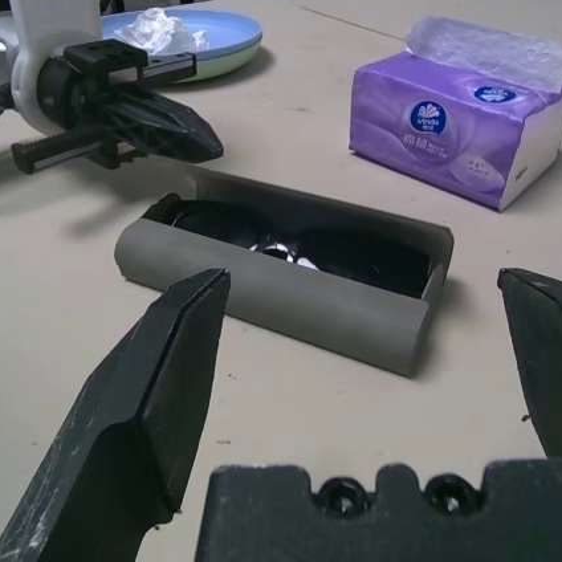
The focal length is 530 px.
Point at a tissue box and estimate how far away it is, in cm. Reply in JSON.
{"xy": [472, 134], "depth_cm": 31.1}
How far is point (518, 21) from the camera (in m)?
0.731
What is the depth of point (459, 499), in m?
0.063
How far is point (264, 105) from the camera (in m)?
0.469
